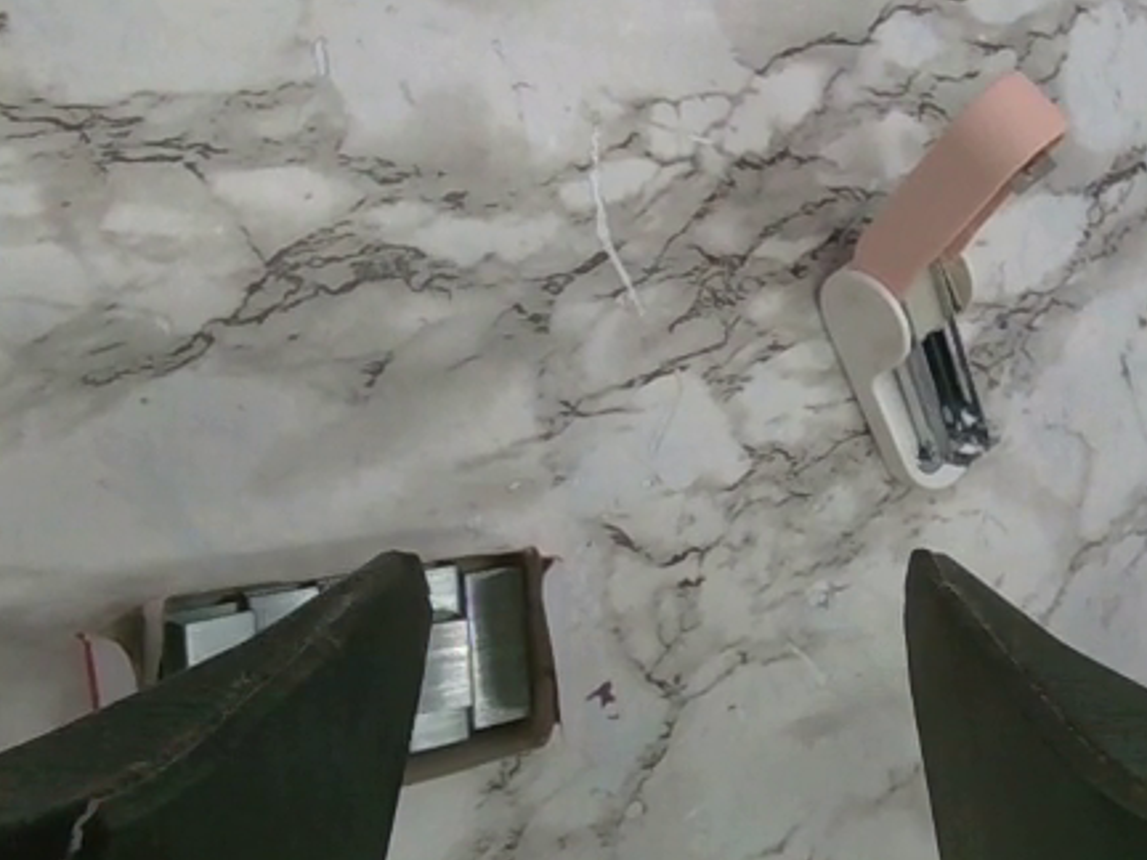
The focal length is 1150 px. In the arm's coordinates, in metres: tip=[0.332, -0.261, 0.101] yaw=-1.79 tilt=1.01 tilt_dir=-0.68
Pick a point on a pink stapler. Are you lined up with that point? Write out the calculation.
Pink stapler: at (893, 301)
Going straight down, the gripper lands at: (411, 531)
Error right in the picture: about 0.100 m
Error up in the picture: about 0.048 m
Picture right, in the arm's axes = (cos(yaw), sin(yaw)) = (cos(-1.79), sin(-1.79)) = (-0.217, -0.976)
Picture up, in the arm's axes = (-sin(yaw), cos(yaw)) = (0.976, -0.217)
Move = error right * picture right + error up * picture up = 0.100 * (-0.217, -0.976) + 0.048 * (0.976, -0.217) = (0.025, -0.108) m
Goal = tip + move = (0.332, -0.261) + (0.025, -0.108) = (0.357, -0.369) m
Distance to move = sqrt(0.025^2 + (-0.108)^2) = 0.111 m
Lined up (within 0.02 m)? 0.111 >= 0.02, so no
